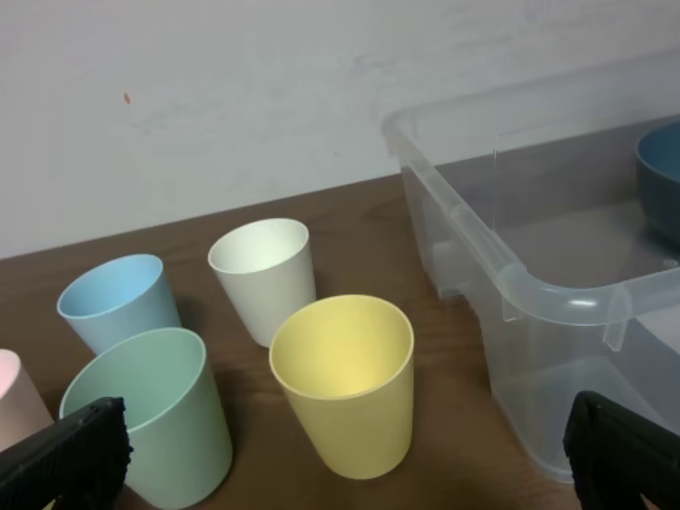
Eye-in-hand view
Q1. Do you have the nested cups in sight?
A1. no

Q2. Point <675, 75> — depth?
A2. 38.1 cm

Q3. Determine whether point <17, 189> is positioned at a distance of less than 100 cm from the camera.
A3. yes

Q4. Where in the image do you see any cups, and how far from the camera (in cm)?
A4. <342, 446>, 23.6 cm

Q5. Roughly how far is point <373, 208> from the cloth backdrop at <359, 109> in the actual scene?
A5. no cloth backdrop visible

